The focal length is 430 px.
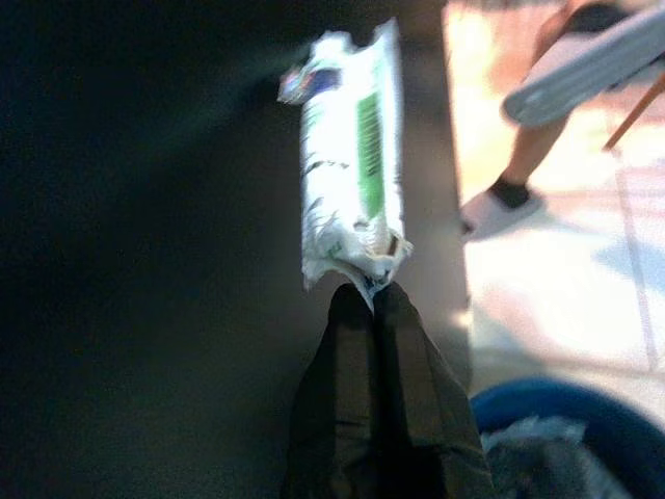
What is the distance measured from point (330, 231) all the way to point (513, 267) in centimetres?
97.4

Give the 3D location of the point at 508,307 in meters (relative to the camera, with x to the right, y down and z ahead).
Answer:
(0.375, 0.128, 0.918)

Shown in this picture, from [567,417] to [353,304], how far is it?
2.092 ft

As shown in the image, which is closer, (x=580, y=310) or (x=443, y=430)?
(x=443, y=430)

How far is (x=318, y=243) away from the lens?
0.337 ft

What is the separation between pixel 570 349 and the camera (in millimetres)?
822

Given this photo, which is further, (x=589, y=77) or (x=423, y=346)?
(x=589, y=77)

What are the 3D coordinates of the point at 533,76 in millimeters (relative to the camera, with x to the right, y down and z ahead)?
(320, -278, 681)

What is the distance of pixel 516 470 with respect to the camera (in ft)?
1.789

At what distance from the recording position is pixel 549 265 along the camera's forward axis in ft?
3.143

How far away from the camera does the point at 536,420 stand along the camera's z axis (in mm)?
599

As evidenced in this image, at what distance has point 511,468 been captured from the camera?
0.548 metres

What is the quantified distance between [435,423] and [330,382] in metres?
0.016

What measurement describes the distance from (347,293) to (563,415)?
0.633m

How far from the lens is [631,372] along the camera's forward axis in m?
0.767

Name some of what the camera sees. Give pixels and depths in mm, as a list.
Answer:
- white-and-green wrapper (350,156): 127 mm

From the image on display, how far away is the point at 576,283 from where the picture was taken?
910 millimetres

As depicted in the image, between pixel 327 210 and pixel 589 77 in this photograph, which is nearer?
pixel 327 210
